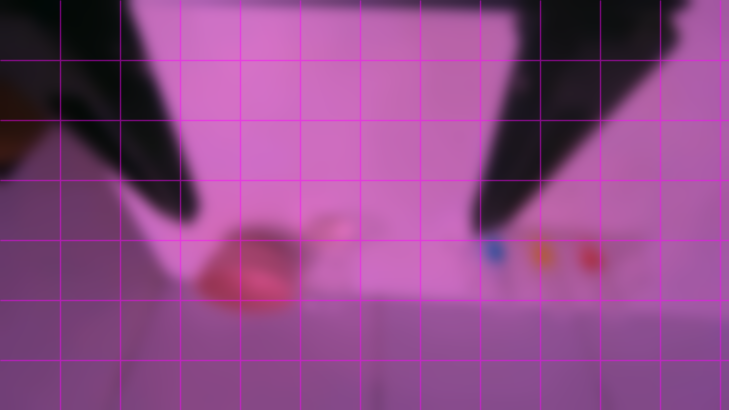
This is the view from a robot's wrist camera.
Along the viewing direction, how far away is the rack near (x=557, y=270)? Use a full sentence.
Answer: The estimated depth of the rack near (x=557, y=270) from the camera is 51.9 cm.
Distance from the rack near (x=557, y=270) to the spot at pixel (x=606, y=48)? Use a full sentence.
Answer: The estimated distance from the rack near (x=557, y=270) to the spot at pixel (x=606, y=48) is 52.6 cm.
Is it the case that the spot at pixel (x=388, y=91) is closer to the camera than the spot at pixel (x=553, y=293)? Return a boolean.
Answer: true
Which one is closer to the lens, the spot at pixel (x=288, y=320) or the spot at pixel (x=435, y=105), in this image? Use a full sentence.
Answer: Of the spot at pixel (x=435, y=105) and the spot at pixel (x=288, y=320), the one nearer the lens is the spot at pixel (x=435, y=105).
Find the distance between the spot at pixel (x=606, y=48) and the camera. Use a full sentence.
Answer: The spot at pixel (x=606, y=48) lies at roughly 6.2 cm from the camera.
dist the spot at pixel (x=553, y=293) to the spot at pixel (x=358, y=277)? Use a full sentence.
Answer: The 3D distance between the spot at pixel (x=553, y=293) and the spot at pixel (x=358, y=277) comes to 30.9 cm.
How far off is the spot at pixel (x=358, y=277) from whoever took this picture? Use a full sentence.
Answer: From the lens, the spot at pixel (x=358, y=277) is about 65.3 cm away.
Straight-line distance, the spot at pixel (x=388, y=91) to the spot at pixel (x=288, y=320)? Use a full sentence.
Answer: The straight-line distance between the spot at pixel (x=388, y=91) and the spot at pixel (x=288, y=320) is 46.0 cm.
